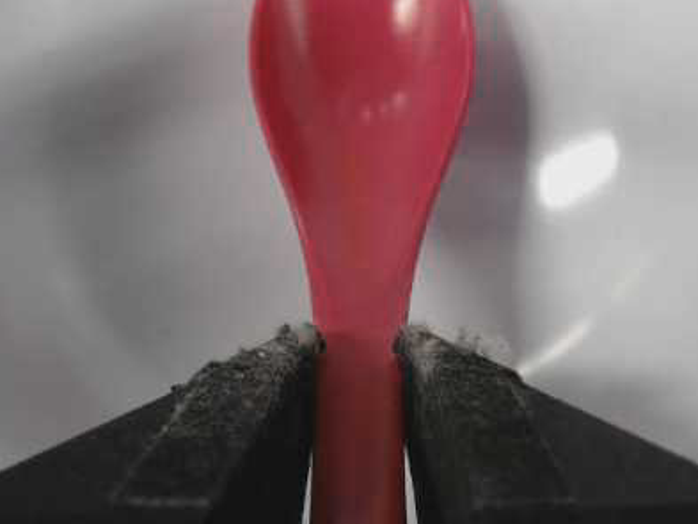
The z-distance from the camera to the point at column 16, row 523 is 85 mm.
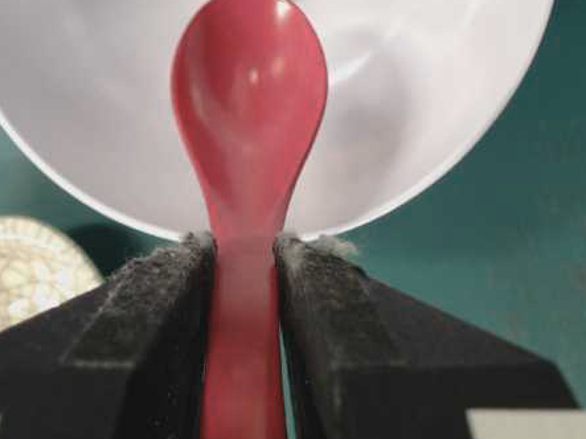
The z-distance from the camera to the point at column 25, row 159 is 285 mm.
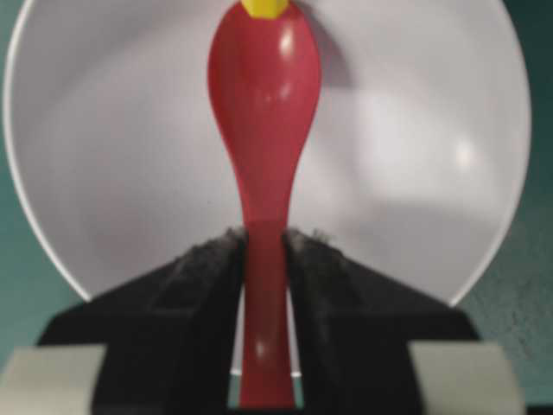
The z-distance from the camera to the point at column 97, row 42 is 172 mm.
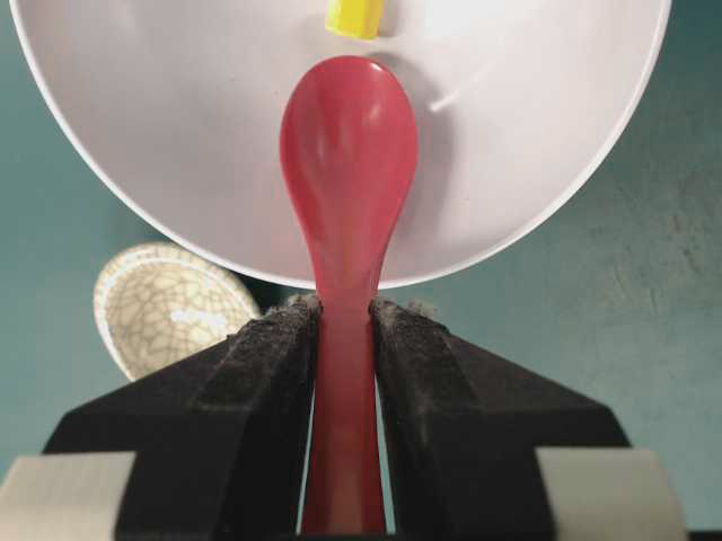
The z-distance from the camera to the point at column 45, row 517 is 69 mm.
